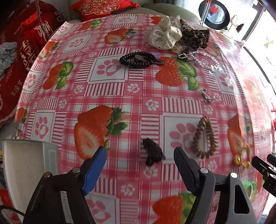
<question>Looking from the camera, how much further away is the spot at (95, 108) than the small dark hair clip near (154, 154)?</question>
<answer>1.4 in</answer>
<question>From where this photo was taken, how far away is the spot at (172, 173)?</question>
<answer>5.1 in</answer>
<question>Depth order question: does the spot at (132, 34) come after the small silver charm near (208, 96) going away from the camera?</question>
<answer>Yep</answer>
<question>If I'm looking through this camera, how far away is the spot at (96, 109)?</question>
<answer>6.4 in</answer>
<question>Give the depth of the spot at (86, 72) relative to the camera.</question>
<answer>7.5 in</answer>
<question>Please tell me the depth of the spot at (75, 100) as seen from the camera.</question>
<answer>6.7 in</answer>
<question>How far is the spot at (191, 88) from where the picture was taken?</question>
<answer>6.9 in</answer>
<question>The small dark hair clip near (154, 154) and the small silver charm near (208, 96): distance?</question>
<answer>5.4 in</answer>
